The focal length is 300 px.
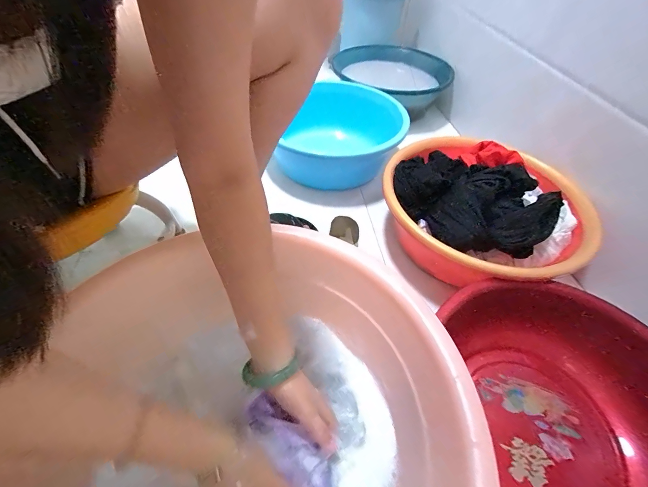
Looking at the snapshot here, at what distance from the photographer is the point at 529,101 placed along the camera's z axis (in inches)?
29.94

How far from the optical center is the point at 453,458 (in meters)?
0.27

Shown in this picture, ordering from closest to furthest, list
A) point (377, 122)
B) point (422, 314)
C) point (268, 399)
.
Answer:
point (422, 314) < point (268, 399) < point (377, 122)

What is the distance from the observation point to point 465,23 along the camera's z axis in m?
1.00

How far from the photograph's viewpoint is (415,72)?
1.06m

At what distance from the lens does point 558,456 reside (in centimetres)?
41.5

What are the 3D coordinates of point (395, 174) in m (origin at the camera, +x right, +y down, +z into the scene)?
(0.141, -0.136, 0.597)

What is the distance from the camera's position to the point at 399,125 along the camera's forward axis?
753mm

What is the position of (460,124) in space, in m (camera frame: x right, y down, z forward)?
(0.458, -0.401, 1.020)

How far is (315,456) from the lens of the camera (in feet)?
1.17

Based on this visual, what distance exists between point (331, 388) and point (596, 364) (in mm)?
383

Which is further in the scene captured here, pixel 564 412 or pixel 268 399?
pixel 564 412

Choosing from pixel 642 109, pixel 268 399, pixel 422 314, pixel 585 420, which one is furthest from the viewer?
pixel 642 109

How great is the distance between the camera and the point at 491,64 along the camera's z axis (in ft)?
2.91

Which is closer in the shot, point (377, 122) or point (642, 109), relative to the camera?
point (642, 109)

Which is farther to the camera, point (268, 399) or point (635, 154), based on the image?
point (635, 154)

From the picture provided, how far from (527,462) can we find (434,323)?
27.1 cm

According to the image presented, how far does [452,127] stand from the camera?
101.2 cm

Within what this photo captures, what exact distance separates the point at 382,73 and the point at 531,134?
1.891 ft

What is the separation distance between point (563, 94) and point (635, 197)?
0.833 feet

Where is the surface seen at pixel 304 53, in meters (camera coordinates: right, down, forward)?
(-0.022, -0.210, 0.335)

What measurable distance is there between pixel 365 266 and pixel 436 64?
983 millimetres

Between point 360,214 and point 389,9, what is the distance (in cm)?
86.7
